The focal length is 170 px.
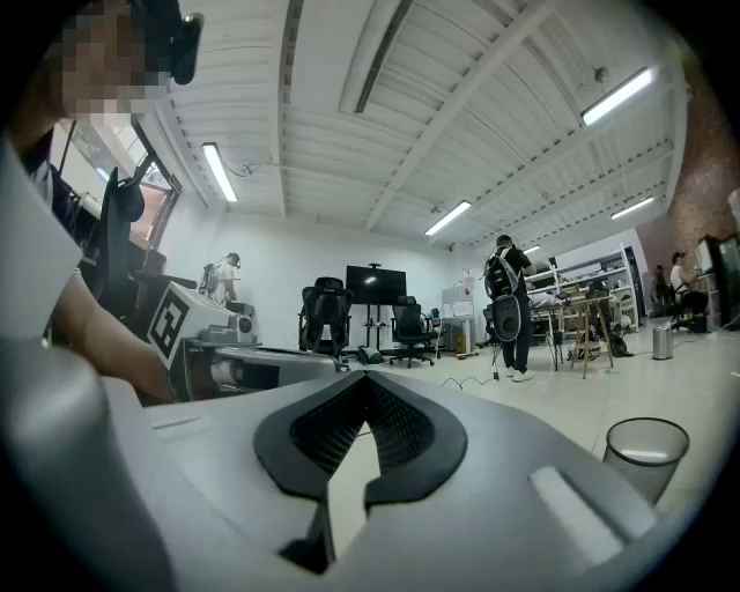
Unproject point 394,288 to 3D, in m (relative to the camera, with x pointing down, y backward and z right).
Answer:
(-0.047, -3.463, 0.509)

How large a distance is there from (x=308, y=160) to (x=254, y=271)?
218.9 centimetres

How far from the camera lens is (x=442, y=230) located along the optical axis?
3893 mm

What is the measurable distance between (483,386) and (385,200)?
306.1cm

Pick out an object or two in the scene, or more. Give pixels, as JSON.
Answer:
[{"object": "wastebasket", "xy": [648, 453]}]

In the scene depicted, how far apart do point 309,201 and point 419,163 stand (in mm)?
2099

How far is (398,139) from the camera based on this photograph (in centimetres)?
189.1

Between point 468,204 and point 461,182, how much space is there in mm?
442

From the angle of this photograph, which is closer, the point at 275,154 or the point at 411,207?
the point at 275,154

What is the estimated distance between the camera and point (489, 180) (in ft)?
7.75

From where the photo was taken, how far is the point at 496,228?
12.232 ft

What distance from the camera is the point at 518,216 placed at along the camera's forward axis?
312.9cm

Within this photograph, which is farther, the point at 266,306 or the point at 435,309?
the point at 435,309

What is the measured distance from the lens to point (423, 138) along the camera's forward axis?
1742mm

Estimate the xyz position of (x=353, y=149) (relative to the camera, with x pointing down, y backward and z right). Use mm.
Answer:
(-1988, -2065, -227)

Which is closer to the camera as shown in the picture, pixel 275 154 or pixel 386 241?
pixel 275 154

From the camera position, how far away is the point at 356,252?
3764 millimetres

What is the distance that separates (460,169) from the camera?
2.26 metres
